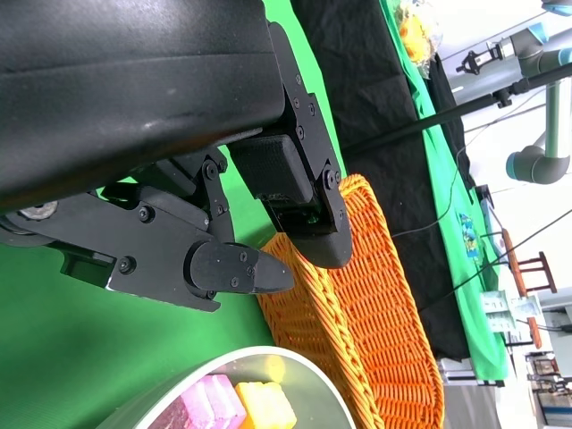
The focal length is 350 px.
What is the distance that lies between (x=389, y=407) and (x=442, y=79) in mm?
1050

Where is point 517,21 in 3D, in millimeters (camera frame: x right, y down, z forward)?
(890, -766, 1364)

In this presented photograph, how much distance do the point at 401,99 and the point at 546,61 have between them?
68.3 centimetres

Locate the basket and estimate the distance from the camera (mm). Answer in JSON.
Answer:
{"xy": [374, 304], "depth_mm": 414}

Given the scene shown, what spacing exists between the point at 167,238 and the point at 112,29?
6.0 centimetres

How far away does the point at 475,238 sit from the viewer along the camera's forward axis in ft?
3.24

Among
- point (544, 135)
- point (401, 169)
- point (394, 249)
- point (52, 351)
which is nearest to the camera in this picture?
point (52, 351)

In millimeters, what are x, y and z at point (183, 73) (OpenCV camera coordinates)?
(-22, -29, 71)

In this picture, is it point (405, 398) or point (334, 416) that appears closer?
point (334, 416)

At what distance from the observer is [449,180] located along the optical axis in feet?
2.86

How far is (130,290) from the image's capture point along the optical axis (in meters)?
0.10

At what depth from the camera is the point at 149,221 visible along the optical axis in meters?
0.10

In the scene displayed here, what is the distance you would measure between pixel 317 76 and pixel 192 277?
51.8cm

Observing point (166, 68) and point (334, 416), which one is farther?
point (334, 416)

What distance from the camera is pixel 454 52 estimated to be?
124.4 cm

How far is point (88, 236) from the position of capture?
8.6cm

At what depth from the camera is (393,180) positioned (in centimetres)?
84.4

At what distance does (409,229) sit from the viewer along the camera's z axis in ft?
2.82
